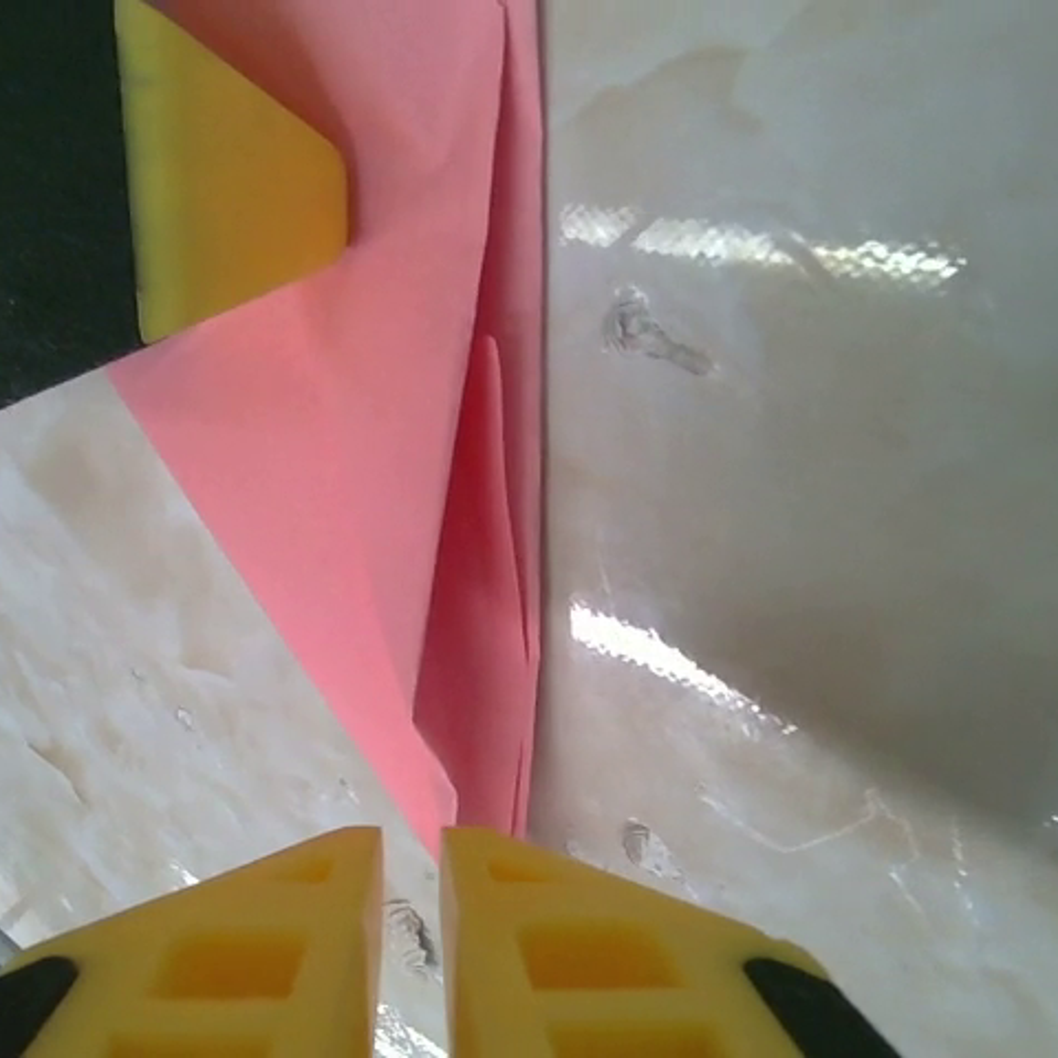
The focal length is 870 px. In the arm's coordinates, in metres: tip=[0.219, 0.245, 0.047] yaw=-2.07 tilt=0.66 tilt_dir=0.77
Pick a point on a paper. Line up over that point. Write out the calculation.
Paper: pixel (347, 424)
Going straight down, the gripper lands at: (577, 725)
Gap right in the image ≈ -0.040 m
Gap up in the image ≈ 0.040 m
Image right, in the arm's axes = (cos(yaw), sin(yaw)) = (cos(-2.07), sin(-2.07)) = (-0.479, -0.878)
Image up, in the arm's axes = (-sin(yaw), cos(yaw)) = (0.878, -0.479)
Move = gap right × image right + gap up × image up = -0.040 × (-0.479, -0.878) + 0.040 × (0.878, -0.479) = (0.054, 0.016) m
Goal = tip + move = (0.219, 0.245) + (0.054, 0.016) = (0.273, 0.261) m
Length of the move = √(0.054² + 0.016²) = 0.056 m
Lined up before the move (within 0.02 m)? 0.056 ≥ 0.02, so no
